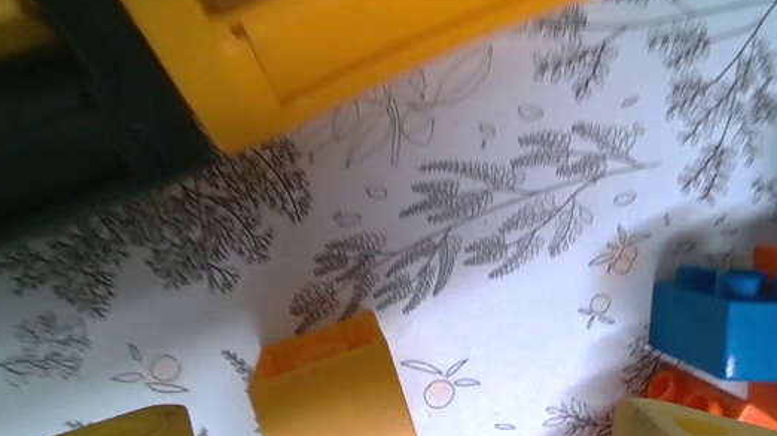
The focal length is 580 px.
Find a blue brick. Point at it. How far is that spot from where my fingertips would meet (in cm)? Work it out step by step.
Where the fingertips would meet: pixel (403, 428), depth ≈ 9.4 cm
Blue brick: pixel (744, 323), depth ≈ 13.6 cm
Forward = object depth − fingertip depth = 13.6 − 9.4 = 4.2 cm
Right of the fingertips ≈ 8.2 cm
Down from the fingertips ≈ -0.9 cm
Total distance = √(forward² + right² + down²) = √(4.2² + 8.2² + (-0.9)²) = 9.3 cm
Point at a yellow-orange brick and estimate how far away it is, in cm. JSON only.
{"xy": [340, 432], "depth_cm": 12.3}
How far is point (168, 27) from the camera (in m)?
0.094
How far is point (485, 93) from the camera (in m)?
0.158
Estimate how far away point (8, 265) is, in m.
0.145
